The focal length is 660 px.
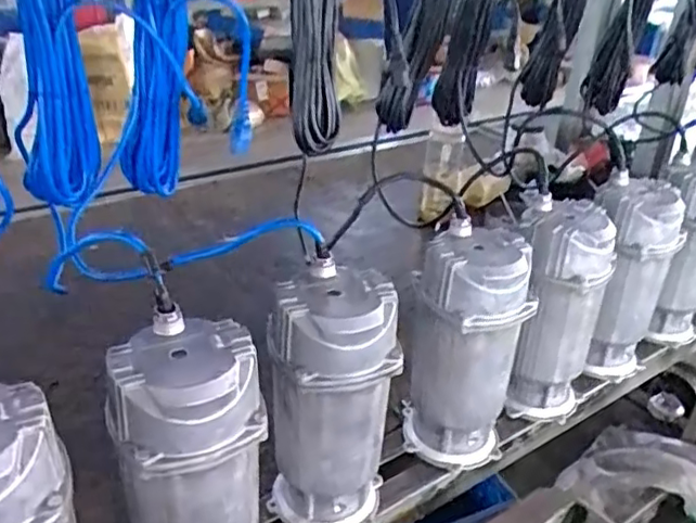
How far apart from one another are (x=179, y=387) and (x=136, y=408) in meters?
0.04

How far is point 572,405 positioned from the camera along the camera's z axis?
96.8cm

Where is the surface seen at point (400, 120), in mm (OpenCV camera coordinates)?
(83, -220, 1040)

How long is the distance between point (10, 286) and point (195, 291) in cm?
33.0

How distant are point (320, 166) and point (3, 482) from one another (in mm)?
1338

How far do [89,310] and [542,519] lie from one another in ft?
2.50

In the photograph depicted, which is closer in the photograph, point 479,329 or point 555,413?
point 479,329

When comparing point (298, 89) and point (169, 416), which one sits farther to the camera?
point (298, 89)

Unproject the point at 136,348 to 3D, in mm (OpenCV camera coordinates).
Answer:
(-182, 75, 569)

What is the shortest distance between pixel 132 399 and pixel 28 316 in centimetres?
69.3

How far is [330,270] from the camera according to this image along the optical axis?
692 millimetres

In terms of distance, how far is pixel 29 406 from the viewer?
498 mm

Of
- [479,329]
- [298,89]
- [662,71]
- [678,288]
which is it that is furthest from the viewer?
[662,71]

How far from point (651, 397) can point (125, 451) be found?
1711 mm

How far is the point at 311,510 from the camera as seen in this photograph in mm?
752

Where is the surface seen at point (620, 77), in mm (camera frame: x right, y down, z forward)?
(556, -375, 1351)

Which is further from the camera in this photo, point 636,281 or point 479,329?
point 636,281

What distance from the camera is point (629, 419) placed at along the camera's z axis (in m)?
1.89

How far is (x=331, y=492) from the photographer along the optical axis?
0.73 meters

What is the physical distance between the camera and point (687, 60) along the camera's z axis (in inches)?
58.29

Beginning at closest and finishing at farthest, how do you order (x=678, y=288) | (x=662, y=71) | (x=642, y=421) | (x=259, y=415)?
(x=259, y=415) → (x=678, y=288) → (x=662, y=71) → (x=642, y=421)

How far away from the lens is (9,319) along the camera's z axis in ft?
3.69

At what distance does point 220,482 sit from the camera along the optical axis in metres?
0.57
